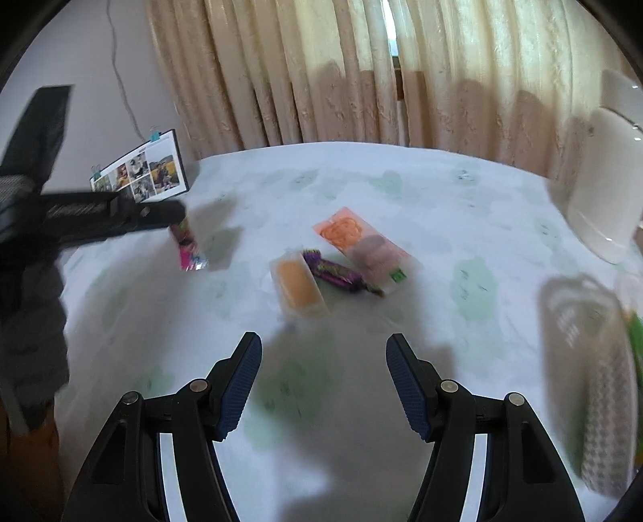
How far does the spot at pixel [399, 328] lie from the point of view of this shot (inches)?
7
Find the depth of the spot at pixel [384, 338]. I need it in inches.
6
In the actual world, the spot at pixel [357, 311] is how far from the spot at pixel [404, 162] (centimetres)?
27
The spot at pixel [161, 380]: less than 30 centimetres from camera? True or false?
True
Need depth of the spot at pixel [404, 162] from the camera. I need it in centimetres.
33
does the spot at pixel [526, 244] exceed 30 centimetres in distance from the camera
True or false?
False
